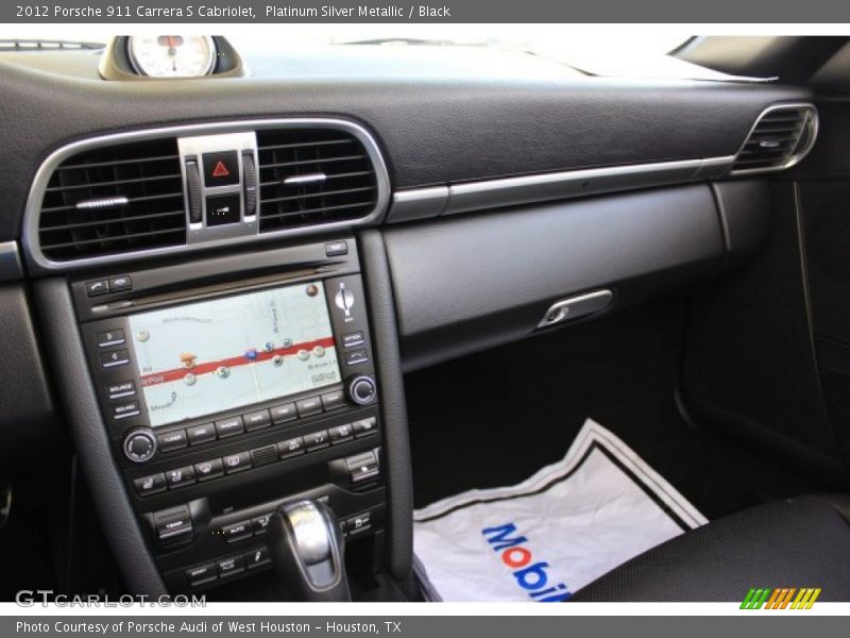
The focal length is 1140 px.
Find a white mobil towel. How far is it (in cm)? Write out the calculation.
Pixel: (549, 525)
Endpoints: (418, 568), (673, 487)
Apparent size = √((673 - 418)² + (568 - 487)²) = 268 px
Physical size ≈ 30.8 cm
Distance from the camera = focal length × physical size / apparent size = 1140 × 30.8 / 268 = 131.0 cm
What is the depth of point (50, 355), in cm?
93.2
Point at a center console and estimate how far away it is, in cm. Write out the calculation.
Pixel: (239, 402)
Endpoints: (210, 258), (268, 568)
Apparent size = √((268 - 210)² + (568 - 258)²) = 315 px
Physical size ≈ 27.6 cm
Distance from the camera = focal length × physical size / apparent size = 1140 × 27.6 / 315 = 99.9 cm
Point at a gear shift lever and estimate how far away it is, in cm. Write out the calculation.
Pixel: (309, 551)
Endpoints: (288, 504), (330, 601)
Apparent size = √((330 - 288)² + (601 - 504)²) = 106 px
Physical size ≈ 8.4 cm
Distance from the camera = focal length × physical size / apparent size = 1140 × 8.4 / 106 = 90.3 cm
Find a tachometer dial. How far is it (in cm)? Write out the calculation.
Pixel: (172, 55)
Endpoints: (128, 54), (215, 56)
Apparent size = √((215 - 128)² + (56 - 54)²) = 87 px
Physical size ≈ 7.1 cm
Distance from the camera = focal length × physical size / apparent size = 1140 × 7.1 / 87 = 93.0 cm
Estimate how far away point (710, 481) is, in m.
1.463
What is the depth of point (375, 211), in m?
1.017
